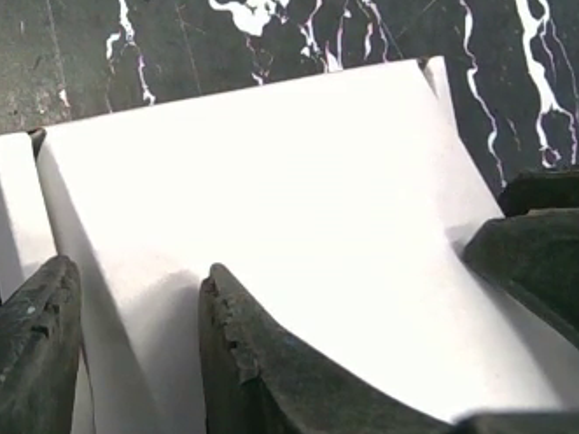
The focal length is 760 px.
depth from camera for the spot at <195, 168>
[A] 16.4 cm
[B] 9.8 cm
A
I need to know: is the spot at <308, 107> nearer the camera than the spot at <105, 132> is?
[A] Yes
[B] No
B
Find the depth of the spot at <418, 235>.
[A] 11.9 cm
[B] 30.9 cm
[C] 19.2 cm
C
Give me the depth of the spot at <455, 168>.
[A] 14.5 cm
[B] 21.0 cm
B
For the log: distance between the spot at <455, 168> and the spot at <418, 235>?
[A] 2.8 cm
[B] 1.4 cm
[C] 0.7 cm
A
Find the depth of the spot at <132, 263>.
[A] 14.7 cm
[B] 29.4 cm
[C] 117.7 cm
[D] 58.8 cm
A
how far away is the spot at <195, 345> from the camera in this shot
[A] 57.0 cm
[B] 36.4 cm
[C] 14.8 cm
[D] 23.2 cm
C
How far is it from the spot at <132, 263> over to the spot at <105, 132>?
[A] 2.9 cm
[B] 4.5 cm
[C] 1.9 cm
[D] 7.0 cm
A
